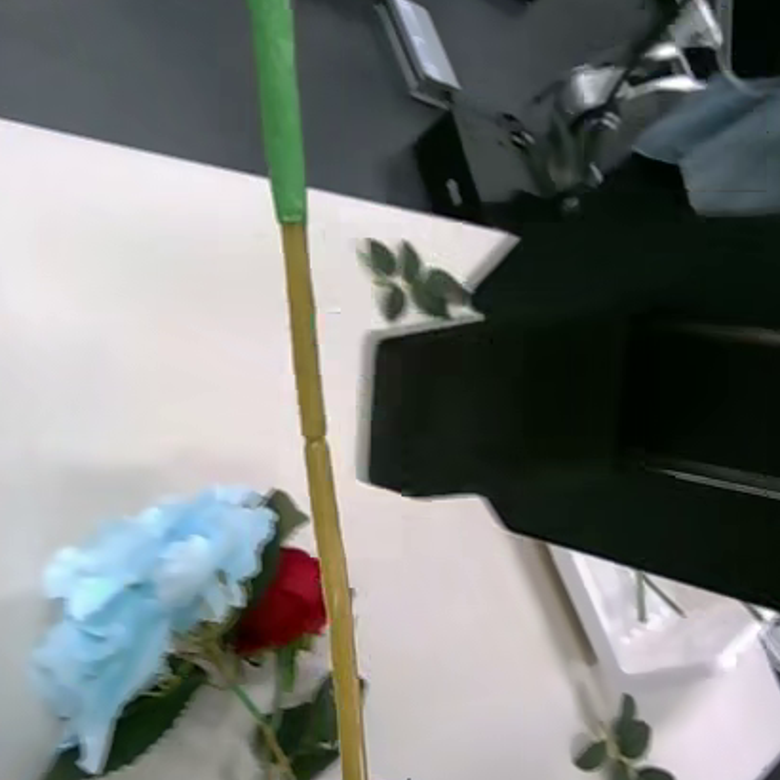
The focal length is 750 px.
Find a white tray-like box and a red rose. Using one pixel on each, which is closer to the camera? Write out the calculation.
White tray-like box: pixel (645, 626), depth ≈ 80.3 cm
Red rose: pixel (290, 600), depth ≈ 46.7 cm
Comparison: 46.7 < 80.3
Closer: red rose
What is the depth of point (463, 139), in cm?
238.8
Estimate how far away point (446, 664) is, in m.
0.615
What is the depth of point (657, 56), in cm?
201.5
